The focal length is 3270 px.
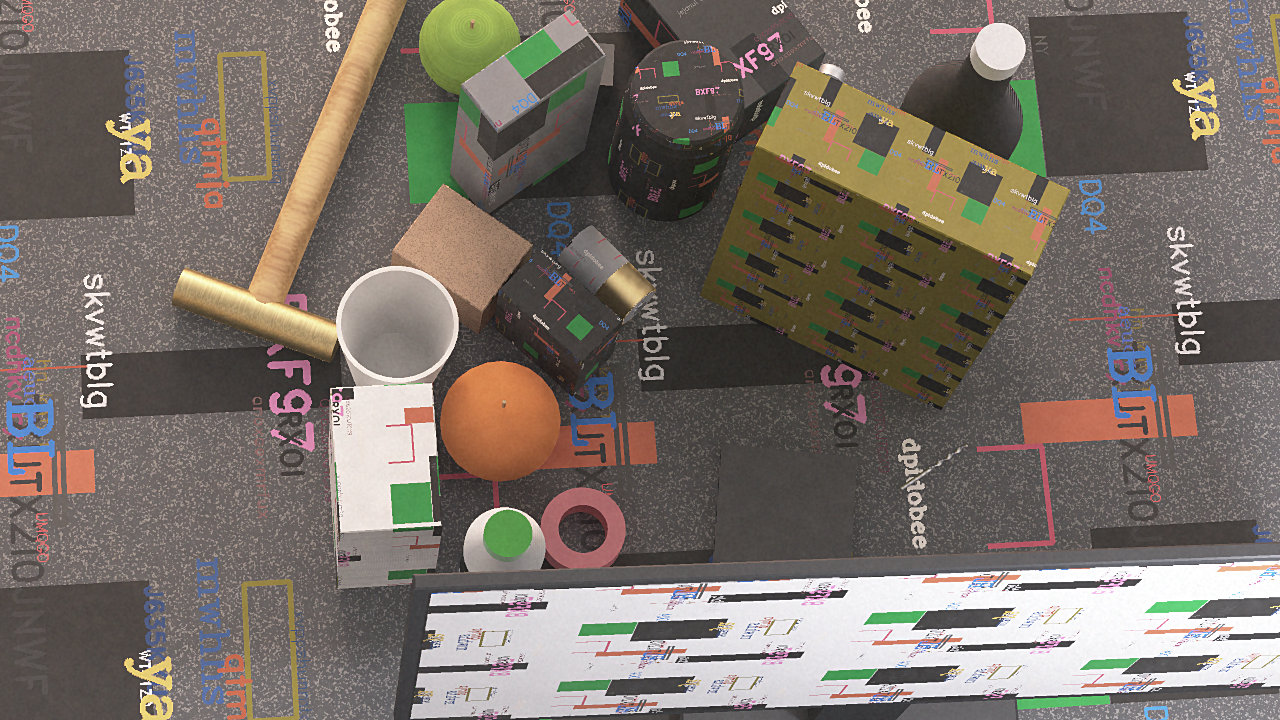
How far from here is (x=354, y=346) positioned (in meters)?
2.125

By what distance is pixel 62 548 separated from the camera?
209.6 centimetres

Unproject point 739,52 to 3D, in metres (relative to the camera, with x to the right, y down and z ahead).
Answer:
(0.066, -0.204, 2.169)

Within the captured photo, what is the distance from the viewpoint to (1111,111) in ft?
7.401

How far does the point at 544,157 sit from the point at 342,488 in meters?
0.304

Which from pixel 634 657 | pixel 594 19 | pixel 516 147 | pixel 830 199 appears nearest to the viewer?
pixel 634 657

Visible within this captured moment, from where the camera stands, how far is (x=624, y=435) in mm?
2155

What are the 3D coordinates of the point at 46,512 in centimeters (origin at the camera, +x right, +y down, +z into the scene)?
(-38.1, 9.8, 210.2)

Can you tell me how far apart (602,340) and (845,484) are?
0.196 m

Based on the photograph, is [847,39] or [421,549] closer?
[421,549]

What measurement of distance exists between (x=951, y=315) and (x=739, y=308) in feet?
0.658

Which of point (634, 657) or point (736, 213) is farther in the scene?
point (736, 213)

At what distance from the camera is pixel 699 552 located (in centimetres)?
213.7

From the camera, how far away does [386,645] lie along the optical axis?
2098mm

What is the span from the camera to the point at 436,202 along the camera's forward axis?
213.5 cm

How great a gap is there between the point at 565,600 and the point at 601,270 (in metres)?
0.534

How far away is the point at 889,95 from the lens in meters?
2.243

